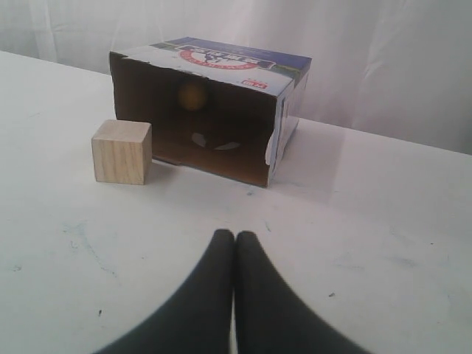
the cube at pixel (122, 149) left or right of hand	left
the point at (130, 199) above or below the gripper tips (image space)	above
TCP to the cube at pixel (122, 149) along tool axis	0.318 m
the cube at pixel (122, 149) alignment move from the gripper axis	0.132 m to the left; 0.068 m down
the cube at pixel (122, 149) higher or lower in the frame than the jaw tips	higher
